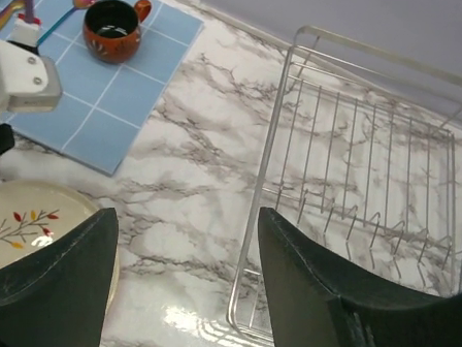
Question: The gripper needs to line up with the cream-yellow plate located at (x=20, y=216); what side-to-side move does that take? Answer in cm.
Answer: 21.0 to the left

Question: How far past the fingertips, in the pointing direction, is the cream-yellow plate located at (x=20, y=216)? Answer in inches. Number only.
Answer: 7.2

